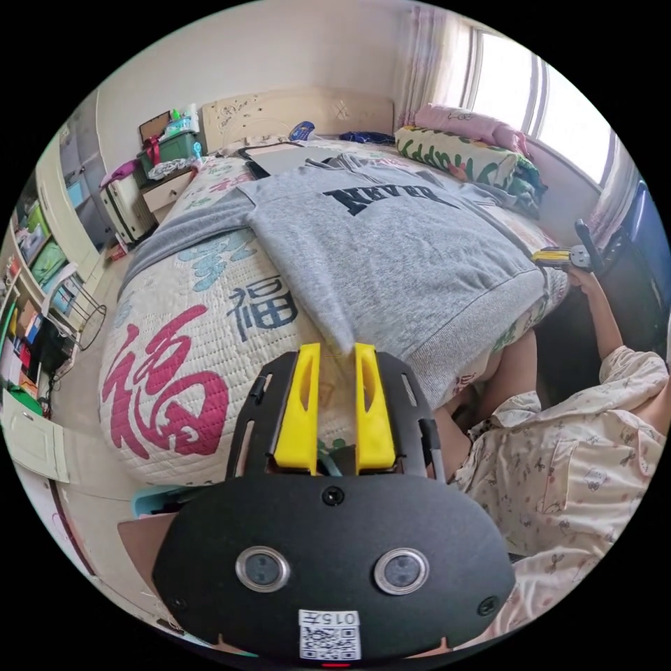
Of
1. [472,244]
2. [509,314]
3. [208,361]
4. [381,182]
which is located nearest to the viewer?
[208,361]

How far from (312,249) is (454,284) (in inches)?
10.93

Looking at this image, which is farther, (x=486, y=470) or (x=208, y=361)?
(x=486, y=470)

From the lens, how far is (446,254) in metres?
0.374

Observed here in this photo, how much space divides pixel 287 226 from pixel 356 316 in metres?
0.283

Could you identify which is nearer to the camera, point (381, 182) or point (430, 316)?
point (430, 316)

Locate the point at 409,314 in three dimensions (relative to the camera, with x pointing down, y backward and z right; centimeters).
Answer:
(-4.4, -28.9, 10.8)

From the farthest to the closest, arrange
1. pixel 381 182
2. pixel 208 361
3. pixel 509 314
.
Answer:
pixel 381 182 → pixel 509 314 → pixel 208 361

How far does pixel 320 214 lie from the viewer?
0.426m

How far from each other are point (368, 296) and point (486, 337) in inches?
9.01

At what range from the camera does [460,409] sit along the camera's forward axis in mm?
827

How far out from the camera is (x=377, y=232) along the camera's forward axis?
0.393 metres

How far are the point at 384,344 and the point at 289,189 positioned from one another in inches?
24.70

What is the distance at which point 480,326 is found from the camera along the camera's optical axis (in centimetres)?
29.4

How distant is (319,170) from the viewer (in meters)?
0.641

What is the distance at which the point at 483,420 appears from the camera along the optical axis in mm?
708

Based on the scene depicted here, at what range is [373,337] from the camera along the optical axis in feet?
0.890

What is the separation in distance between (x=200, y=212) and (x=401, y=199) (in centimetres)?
66.1

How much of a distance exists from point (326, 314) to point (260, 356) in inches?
4.39

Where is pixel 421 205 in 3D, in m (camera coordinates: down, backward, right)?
(-0.431, -0.498, 0.256)

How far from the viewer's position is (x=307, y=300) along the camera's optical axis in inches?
11.06

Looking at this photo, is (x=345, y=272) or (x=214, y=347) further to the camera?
(x=345, y=272)

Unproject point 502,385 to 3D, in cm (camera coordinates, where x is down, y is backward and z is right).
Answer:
(18.6, -66.7, 71.2)
